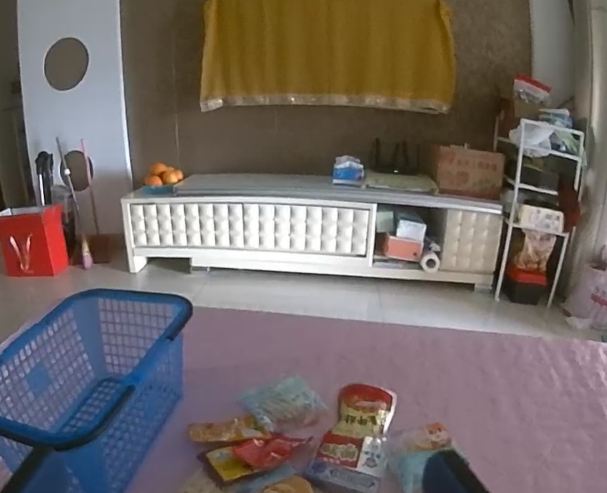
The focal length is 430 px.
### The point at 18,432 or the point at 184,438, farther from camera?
the point at 184,438

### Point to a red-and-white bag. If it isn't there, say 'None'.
365,413

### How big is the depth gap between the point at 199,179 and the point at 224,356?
roughly 147.2 centimeters

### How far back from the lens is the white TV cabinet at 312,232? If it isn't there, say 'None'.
roughly 188.9 centimeters

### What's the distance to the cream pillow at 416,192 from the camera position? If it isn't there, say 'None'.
None

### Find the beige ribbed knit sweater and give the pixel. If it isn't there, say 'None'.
None

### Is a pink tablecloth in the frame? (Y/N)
Y

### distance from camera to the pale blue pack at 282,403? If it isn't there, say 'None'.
roughly 46.9 centimeters

